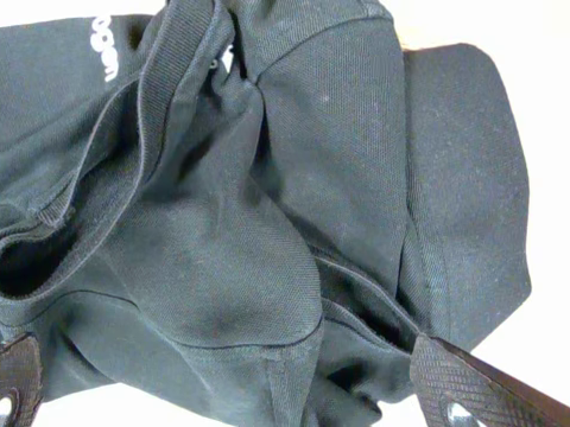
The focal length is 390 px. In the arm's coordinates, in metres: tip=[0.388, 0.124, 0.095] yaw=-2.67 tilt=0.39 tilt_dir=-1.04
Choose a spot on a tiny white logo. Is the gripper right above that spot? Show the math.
Tiny white logo: pixel (102, 37)
Spot straight below the gripper: (241, 273)
Error right in the picture ≈ -0.066 m
Error up in the picture ≈ 0.115 m
Picture right, in the arm's axes = (cos(yaw), sin(yaw)) = (cos(-2.67), sin(-2.67)) = (-0.891, -0.454)
Picture up, in the arm's axes = (-sin(yaw), cos(yaw)) = (0.454, -0.891)
Move = error right × picture right + error up × picture up = -0.066 × (-0.891, -0.454) + 0.115 × (0.454, -0.891) = (0.111, -0.073) m
New position = tip + move = (0.388, 0.124) + (0.111, -0.073) = (0.499, 0.051) m
Distance to move = √(0.111² + (-0.073)²) = 0.133 m
Lined up (within 0.02 m)? 0.133 ≥ 0.02, so no
